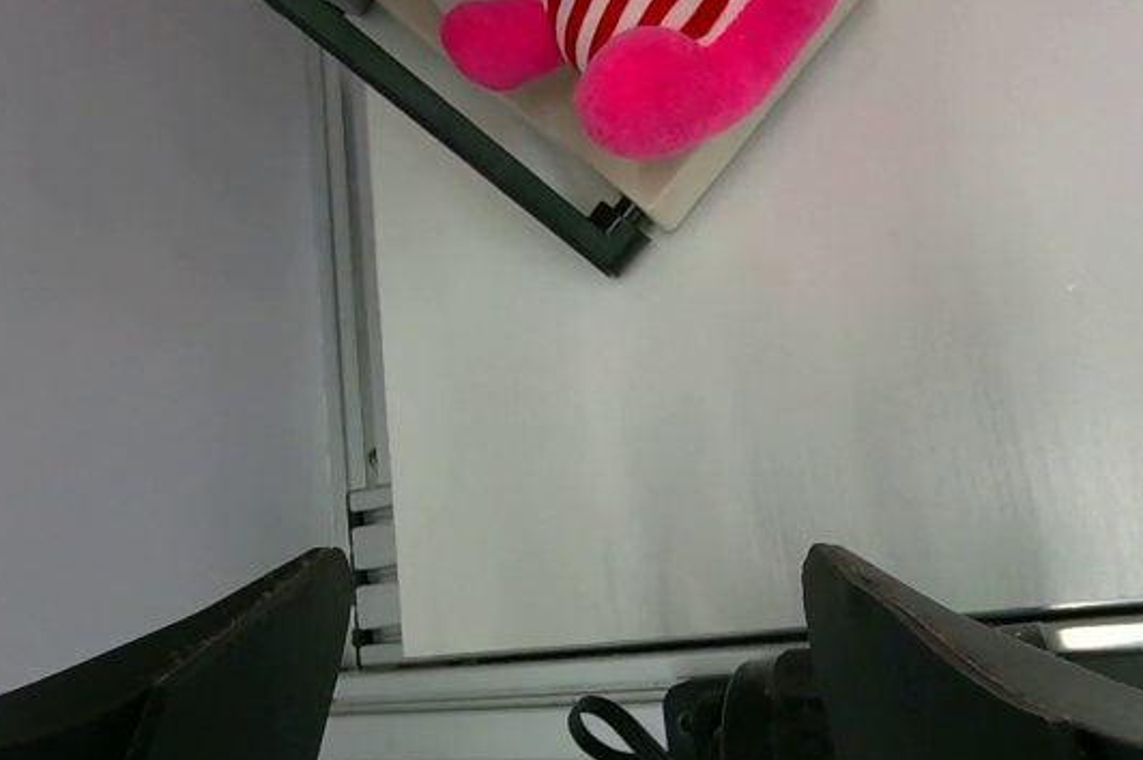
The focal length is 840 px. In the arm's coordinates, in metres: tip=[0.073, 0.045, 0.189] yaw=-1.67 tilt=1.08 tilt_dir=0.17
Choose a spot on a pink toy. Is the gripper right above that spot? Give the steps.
Pink toy: at (682, 35)
Going straight down, the gripper lands at: (803, 575)
Offset right in the picture ≈ -0.009 m
Offset up in the picture ≈ 0.162 m
Picture right, in the arm's axes = (cos(yaw), sin(yaw)) = (cos(-1.67), sin(-1.67)) = (-0.099, -0.995)
Picture up, in the arm's axes = (-sin(yaw), cos(yaw)) = (0.995, -0.099)
Move = offset right * picture right + offset up * picture up = -0.009 * (-0.099, -0.995) + 0.162 * (0.995, -0.099) = (0.162, -0.007) m
Target = tip + move = (0.073, 0.045) + (0.162, -0.007) = (0.235, 0.038) m
Length of the move = sqrt(0.162^2 + (-0.007)^2) = 0.162 m
Lined up (within 0.02 m)? 0.162 >= 0.02, so no
